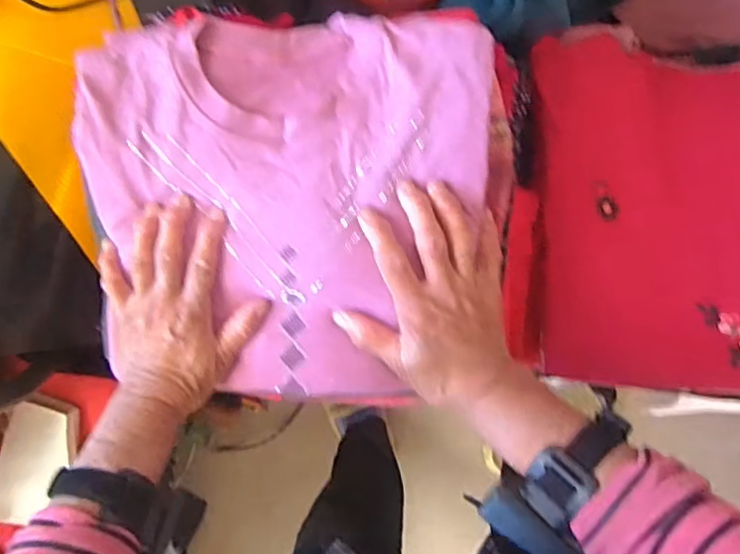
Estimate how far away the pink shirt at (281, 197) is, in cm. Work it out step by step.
Edge pixels: (82, 176), (512, 176)
Real size: about 33.2 cm
Size in the image = 512 - 82 = 430 px
Focal length: about 590 px
Depth = focal length * real size / size in the image = 590 * 33.2 / 430 = 45.6 cm
